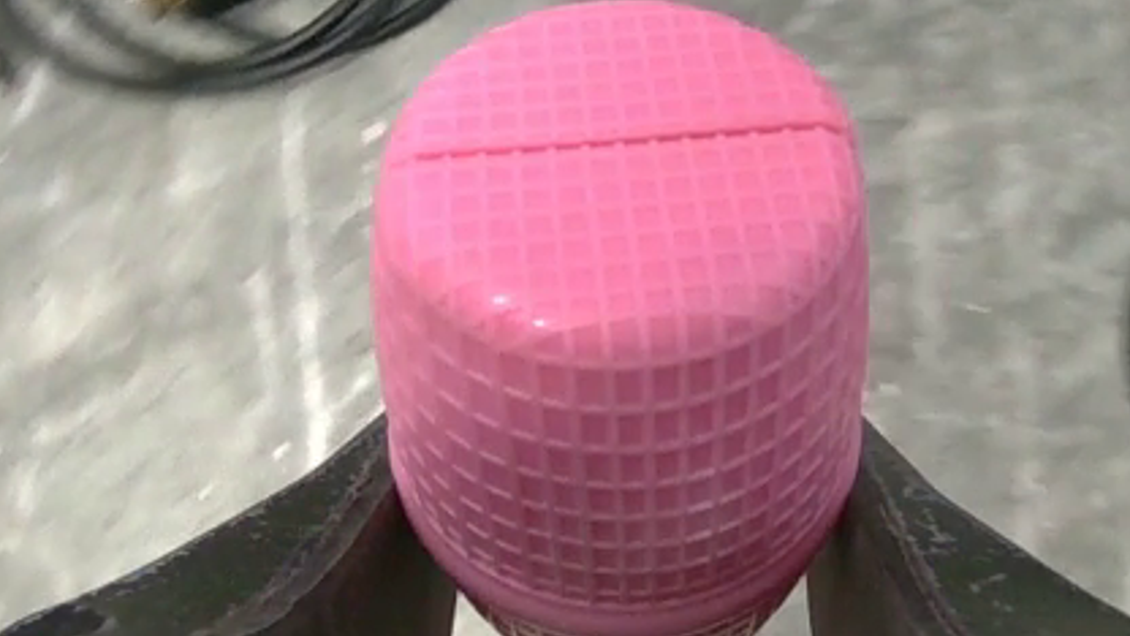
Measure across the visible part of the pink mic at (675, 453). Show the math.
Physical span ≈ 4.1 cm
Edges: (392, 453), (859, 453)
Apparent span = 859 - 392 = 467 px
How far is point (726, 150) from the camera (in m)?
0.09
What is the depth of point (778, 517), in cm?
10.0
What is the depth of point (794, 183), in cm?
8.8
